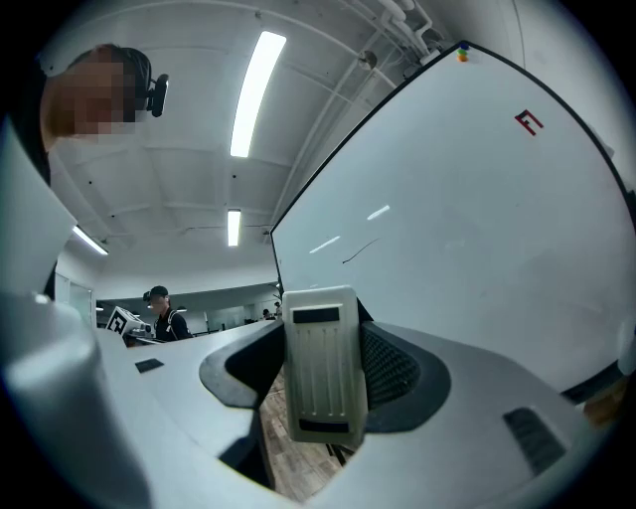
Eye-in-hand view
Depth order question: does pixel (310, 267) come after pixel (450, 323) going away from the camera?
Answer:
Yes
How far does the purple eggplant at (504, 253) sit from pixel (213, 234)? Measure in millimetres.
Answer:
Not visible
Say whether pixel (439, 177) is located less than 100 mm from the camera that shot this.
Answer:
No
